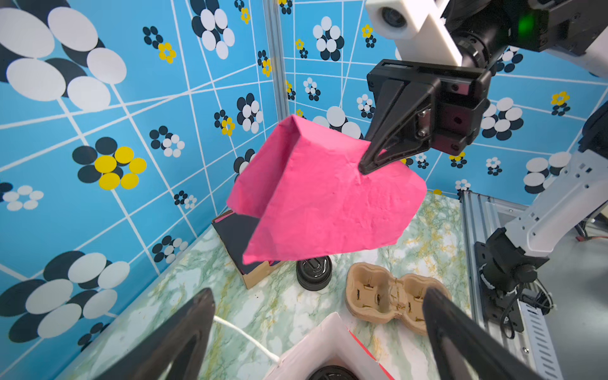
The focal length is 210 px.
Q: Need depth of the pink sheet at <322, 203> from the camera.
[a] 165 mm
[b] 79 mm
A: a
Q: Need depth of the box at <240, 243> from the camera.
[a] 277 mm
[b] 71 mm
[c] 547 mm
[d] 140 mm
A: c
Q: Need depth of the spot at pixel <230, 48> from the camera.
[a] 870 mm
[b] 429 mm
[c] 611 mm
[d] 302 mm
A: c
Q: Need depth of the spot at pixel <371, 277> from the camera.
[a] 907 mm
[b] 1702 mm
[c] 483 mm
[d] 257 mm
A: c
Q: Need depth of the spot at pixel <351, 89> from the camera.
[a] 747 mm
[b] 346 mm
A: a
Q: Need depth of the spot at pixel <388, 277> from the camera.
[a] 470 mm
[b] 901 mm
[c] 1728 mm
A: a
